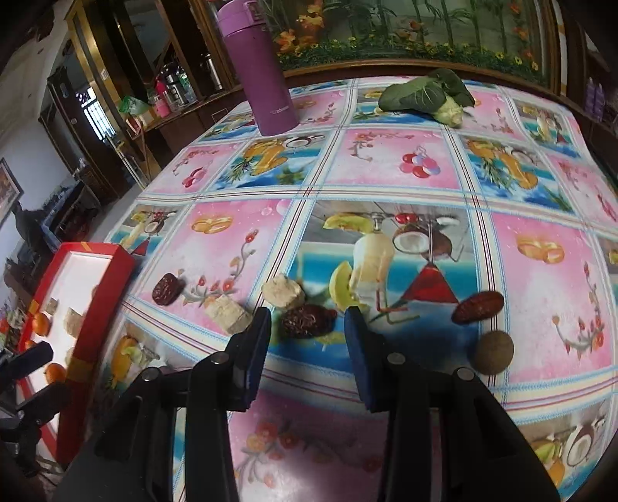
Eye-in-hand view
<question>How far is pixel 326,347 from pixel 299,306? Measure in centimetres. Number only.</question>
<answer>2.7</answer>
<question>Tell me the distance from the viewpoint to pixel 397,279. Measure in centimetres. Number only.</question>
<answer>13.6</answer>
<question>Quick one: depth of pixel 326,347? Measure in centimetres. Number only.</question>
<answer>12.3</answer>
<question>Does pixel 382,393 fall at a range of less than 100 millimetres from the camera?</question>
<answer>yes</answer>
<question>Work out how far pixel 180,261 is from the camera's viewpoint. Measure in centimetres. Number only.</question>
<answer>20.0</answer>
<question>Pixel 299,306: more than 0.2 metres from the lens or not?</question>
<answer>no</answer>
